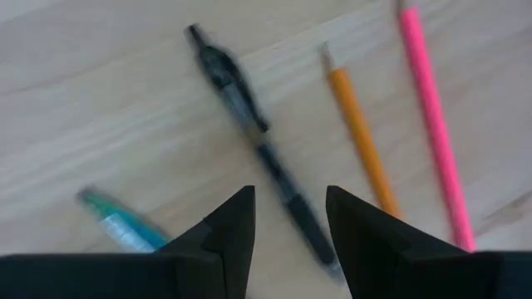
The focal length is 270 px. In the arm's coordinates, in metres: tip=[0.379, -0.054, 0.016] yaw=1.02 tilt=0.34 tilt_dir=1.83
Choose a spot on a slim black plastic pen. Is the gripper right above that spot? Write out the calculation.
Slim black plastic pen: pixel (259, 149)
Where the gripper would land: (282, 189)
Gap right in the picture ~ -0.010 m
Gap up in the picture ~ 0.018 m
Picture right, in the arm's axes = (cos(yaw), sin(yaw)) = (cos(1.02), sin(1.02)) = (0.523, 0.852)
Picture up, in the arm's axes = (-sin(yaw), cos(yaw)) = (-0.852, 0.523)
Move = gap right * picture right + gap up * picture up = -0.010 * (0.523, 0.852) + 0.018 * (-0.852, 0.523) = (-0.021, 0.001) m
Goal = tip + move = (0.379, -0.054) + (-0.021, 0.001) = (0.358, -0.053) m
Distance to move = sqrt((-0.021)**2 + 0.001**2) = 0.021 m
Lined up (within 0.02 m)? 0.021 >= 0.02, so no
